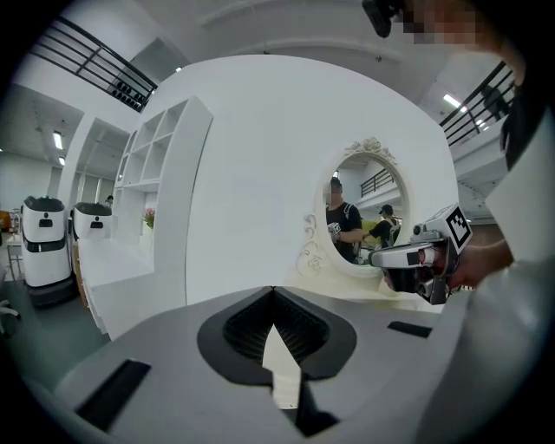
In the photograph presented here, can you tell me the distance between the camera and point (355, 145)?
55.4 cm

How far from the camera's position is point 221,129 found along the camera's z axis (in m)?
0.810

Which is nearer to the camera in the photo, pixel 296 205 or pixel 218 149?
pixel 296 205

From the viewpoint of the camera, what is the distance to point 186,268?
814 mm

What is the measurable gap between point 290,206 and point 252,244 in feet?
0.949

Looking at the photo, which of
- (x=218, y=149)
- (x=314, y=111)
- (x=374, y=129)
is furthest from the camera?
(x=218, y=149)

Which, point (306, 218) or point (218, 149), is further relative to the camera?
point (218, 149)

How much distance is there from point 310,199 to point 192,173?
801 mm

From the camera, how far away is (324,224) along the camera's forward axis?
1.942 feet

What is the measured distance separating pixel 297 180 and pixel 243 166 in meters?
0.344

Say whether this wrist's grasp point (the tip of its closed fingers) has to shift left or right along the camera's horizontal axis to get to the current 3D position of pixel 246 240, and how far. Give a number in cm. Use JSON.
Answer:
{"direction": "left", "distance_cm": 16.6}

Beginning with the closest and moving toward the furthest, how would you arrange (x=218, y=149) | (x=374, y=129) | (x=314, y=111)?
(x=374, y=129)
(x=314, y=111)
(x=218, y=149)

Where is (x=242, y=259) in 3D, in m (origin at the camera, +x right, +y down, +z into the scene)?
(-0.185, 0.214, 0.711)

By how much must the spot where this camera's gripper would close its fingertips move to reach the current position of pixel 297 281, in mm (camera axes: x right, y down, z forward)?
(100, 243, 503)

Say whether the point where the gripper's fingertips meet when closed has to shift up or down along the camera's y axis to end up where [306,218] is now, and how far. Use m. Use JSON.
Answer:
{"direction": "up", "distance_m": 0.072}

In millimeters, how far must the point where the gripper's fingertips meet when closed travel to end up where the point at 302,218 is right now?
548

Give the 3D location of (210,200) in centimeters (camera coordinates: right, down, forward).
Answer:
(-41.7, -13.6, 78.6)

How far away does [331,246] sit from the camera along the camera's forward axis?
580 mm

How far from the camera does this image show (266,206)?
691 mm

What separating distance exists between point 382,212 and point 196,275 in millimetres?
1212

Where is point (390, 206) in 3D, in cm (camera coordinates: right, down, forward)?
(62.0, -8.1, 56.7)

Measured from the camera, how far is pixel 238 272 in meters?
0.714

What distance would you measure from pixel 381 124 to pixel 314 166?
1.776 ft

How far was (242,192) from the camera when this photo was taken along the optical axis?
0.732 metres

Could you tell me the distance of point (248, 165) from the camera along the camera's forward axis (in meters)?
0.733

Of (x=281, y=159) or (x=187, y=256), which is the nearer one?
(x=281, y=159)

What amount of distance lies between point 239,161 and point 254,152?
0.108 metres
